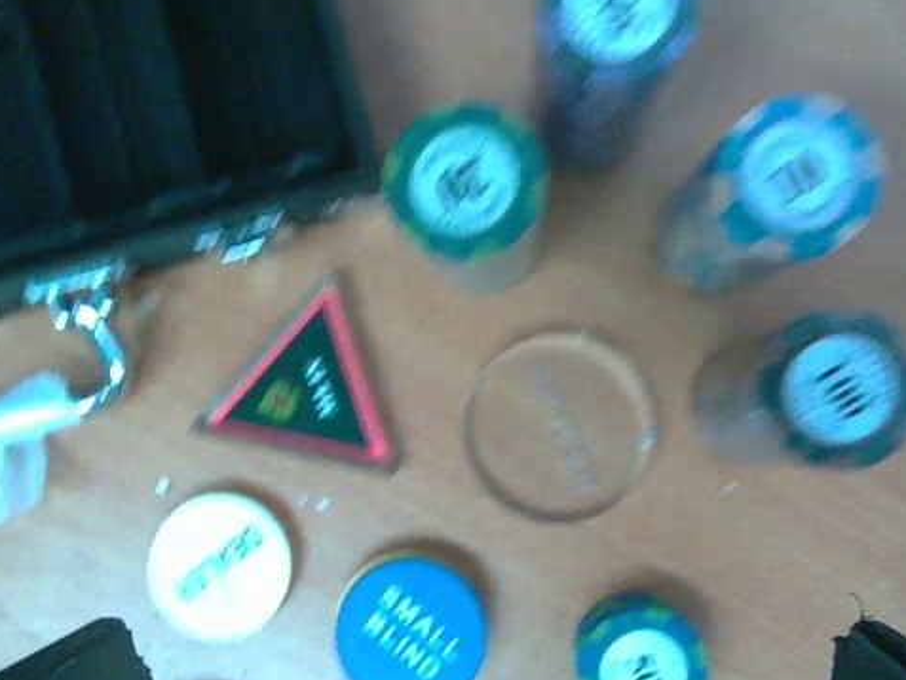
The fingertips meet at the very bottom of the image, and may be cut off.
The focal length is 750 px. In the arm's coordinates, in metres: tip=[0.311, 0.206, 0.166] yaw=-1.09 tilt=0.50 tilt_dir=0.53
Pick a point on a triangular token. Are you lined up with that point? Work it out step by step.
Triangular token: pixel (304, 399)
Where the gripper would land: (500, 518)
Gap right in the picture: about -0.065 m
Gap up in the picture: about 0.040 m
Picture right, in the arm's axes = (cos(yaw), sin(yaw)) = (cos(-1.09), sin(-1.09)) = (0.462, -0.887)
Picture up, in the arm's axes = (-sin(yaw), cos(yaw)) = (0.887, 0.462)
Move = gap right * picture right + gap up * picture up = -0.065 * (0.462, -0.887) + 0.040 * (0.887, 0.462) = (0.005, 0.076) m
Target = tip + move = (0.311, 0.206) + (0.005, 0.076) = (0.316, 0.282) m
Distance to move = sqrt(0.005^2 + 0.076^2) = 0.076 m
Lined up (within 0.02 m)? 0.076 >= 0.02, so no
